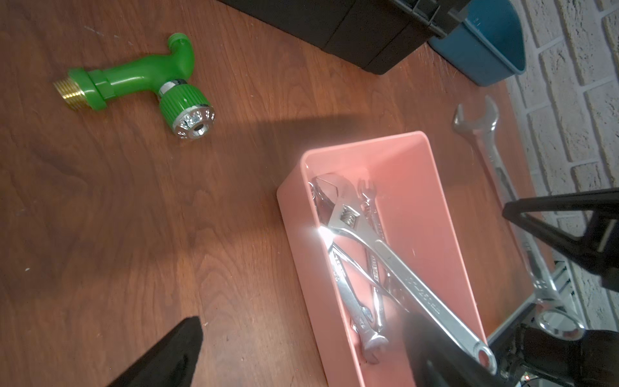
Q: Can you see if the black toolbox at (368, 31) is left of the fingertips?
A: no
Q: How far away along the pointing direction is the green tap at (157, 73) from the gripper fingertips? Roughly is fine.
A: 5 inches
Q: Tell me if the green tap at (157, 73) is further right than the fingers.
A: no
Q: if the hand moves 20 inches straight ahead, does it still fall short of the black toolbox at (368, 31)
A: no
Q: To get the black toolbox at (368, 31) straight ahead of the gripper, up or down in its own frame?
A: up
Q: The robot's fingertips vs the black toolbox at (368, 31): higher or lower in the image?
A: lower
